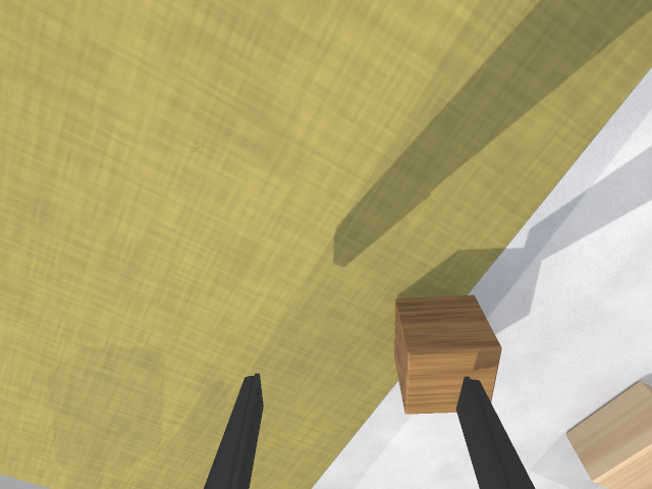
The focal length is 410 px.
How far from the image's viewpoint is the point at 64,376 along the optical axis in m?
0.20

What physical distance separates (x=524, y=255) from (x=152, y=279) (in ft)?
0.49

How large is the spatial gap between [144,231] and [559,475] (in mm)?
254

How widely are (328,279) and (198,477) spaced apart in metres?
0.16

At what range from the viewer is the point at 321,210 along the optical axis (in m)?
0.15

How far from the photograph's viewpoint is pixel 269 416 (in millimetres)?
208

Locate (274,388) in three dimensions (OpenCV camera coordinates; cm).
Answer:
(-2.5, 7.0, 19.8)

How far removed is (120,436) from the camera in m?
0.22

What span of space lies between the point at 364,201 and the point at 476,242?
0.156 feet

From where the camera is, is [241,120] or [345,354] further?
[345,354]

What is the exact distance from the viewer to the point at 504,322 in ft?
0.58

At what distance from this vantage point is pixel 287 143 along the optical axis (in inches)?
5.49

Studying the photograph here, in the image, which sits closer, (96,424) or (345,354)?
(345,354)

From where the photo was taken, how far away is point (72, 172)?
0.476 feet

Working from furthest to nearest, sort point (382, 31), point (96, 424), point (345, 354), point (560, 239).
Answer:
point (96, 424) > point (345, 354) > point (560, 239) > point (382, 31)

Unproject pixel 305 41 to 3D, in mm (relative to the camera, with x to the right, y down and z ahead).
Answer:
(-6, -62, 124)

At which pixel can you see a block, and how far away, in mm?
(442, 350), 142 mm

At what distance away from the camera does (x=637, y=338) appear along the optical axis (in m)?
0.18
